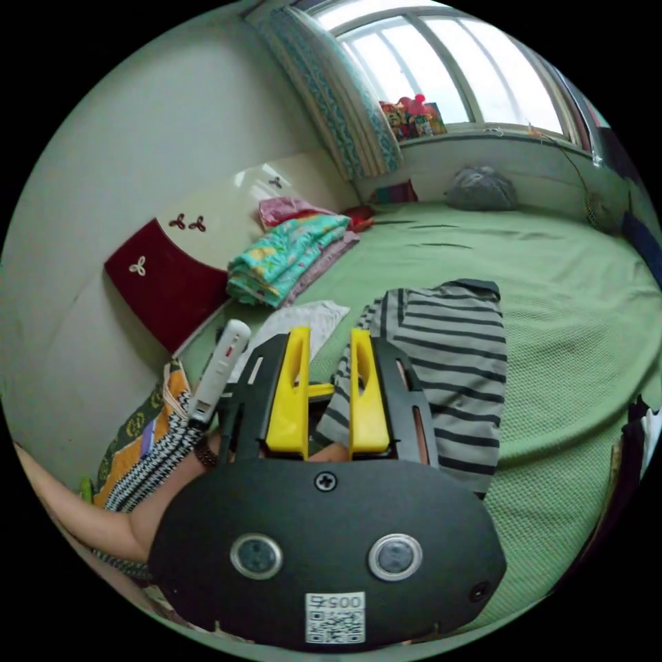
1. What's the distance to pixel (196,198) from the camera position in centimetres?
Approximately 65.4 cm
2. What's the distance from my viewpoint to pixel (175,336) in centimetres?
Approximately 72.1 cm
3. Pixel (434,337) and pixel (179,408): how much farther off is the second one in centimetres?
Approximately 20.0 cm
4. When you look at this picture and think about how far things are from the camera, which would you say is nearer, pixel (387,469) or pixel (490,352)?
Pixel (387,469)
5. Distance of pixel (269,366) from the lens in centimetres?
Approximately 8.7 cm
